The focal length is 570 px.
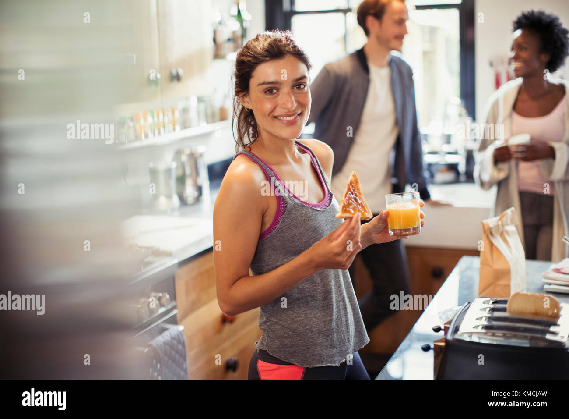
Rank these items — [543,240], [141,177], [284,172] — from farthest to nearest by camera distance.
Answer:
[141,177], [543,240], [284,172]

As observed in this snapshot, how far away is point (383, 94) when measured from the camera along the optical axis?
2486 millimetres

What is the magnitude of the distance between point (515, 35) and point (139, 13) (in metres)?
1.54

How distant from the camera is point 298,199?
118 centimetres

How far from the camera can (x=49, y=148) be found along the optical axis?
96cm

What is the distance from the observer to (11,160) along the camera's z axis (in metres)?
0.97

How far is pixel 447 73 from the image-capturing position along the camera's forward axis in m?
3.35

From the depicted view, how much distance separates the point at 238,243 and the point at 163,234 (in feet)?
4.19

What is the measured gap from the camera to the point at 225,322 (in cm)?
237

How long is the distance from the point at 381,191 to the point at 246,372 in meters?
0.98

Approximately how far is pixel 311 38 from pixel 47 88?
2893 millimetres

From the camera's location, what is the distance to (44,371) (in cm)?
103

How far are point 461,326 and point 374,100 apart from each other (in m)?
1.55

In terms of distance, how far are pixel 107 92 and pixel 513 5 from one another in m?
2.72

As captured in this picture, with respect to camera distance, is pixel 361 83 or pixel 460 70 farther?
pixel 460 70

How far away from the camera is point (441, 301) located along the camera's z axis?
5.07 feet

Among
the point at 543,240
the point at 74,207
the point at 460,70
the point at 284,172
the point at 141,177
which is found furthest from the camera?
the point at 460,70

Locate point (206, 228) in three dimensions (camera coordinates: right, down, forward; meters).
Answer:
(-0.33, 0.08, 2.39)

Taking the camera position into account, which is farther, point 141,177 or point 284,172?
point 141,177

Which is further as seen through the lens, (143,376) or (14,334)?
(143,376)

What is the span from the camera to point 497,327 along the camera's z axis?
41.2 inches

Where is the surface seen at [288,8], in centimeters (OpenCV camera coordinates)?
(2, -128, 363)

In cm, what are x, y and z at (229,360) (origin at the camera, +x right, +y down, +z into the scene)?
(-23, 63, 235)
